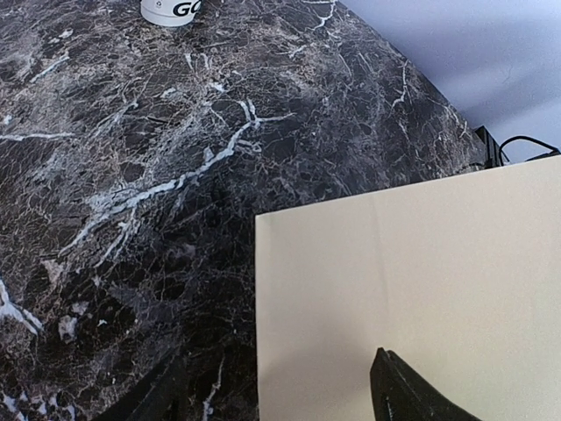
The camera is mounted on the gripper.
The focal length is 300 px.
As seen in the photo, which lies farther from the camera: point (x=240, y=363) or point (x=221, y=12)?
point (x=221, y=12)

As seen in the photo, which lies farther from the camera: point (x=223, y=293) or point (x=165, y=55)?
point (x=165, y=55)

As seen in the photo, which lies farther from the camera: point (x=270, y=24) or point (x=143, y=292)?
point (x=270, y=24)

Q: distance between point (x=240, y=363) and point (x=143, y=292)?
7.6 centimetres

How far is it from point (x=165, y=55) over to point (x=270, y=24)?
15.9 centimetres

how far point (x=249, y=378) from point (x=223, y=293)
5.9 centimetres

